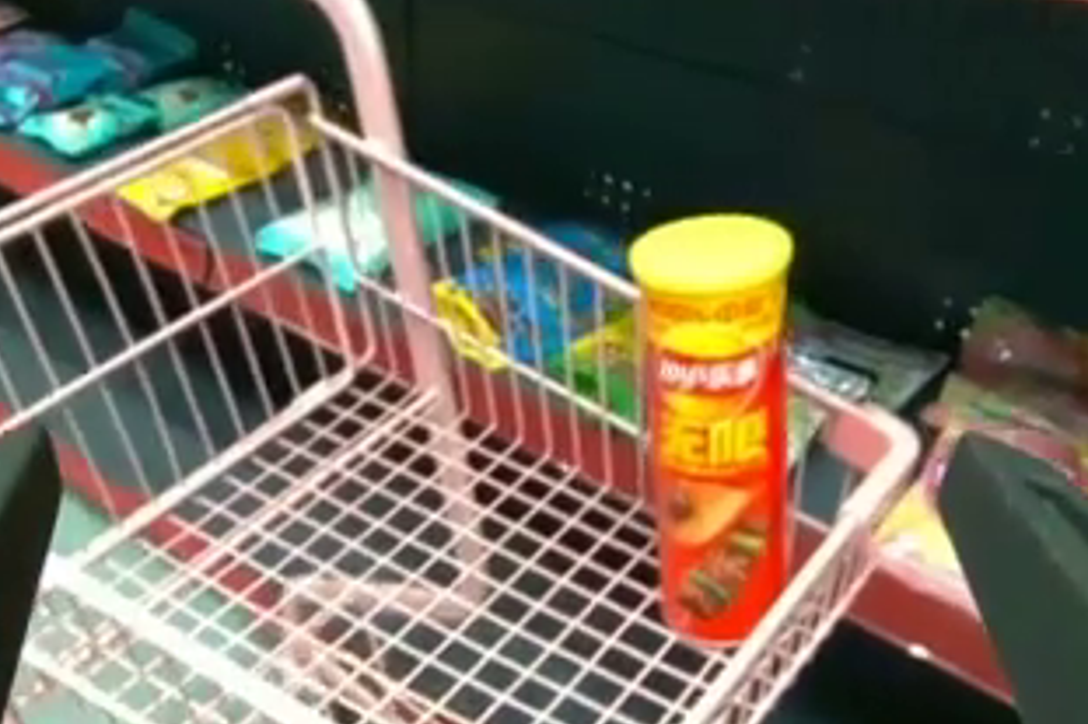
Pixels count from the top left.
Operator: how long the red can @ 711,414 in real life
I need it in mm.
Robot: Best guess, 215 millimeters.
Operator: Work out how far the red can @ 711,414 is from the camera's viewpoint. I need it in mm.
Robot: The camera is 515 millimeters from the red can @ 711,414.
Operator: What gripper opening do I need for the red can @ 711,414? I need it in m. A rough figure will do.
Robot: My estimate is 0.06 meters.
